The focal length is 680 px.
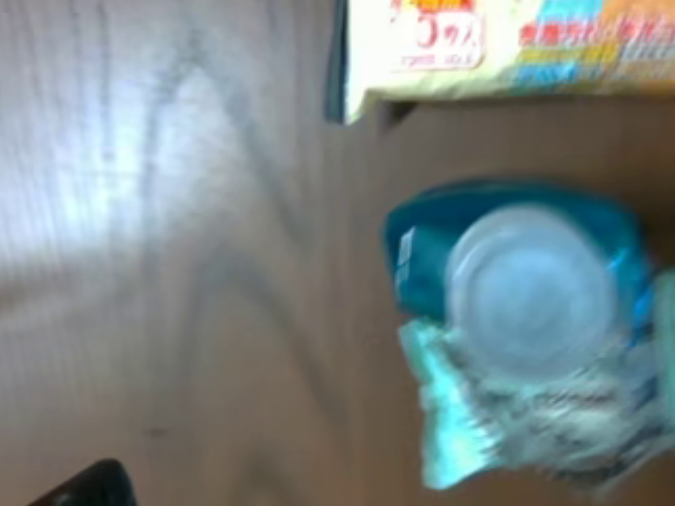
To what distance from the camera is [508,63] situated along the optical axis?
24.5 centimetres

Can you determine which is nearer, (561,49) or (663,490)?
(561,49)

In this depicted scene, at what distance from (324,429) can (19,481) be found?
0.155 metres

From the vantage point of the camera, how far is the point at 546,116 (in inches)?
10.96

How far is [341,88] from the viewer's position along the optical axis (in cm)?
27.1

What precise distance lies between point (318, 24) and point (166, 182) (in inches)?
3.85

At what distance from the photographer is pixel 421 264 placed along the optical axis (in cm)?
16.3

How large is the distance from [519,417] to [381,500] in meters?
0.200

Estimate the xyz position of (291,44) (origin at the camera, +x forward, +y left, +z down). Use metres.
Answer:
(0.296, 0.019, -0.089)

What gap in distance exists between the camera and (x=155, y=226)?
32.0 centimetres

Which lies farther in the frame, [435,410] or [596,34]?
[435,410]

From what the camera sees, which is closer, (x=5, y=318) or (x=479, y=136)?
(x=479, y=136)

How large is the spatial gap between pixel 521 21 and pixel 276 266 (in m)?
0.148

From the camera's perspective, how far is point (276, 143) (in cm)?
30.3

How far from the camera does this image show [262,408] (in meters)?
0.323

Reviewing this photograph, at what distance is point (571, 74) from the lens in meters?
0.246

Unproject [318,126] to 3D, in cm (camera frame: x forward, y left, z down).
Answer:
(29.9, 0.7, -5.5)
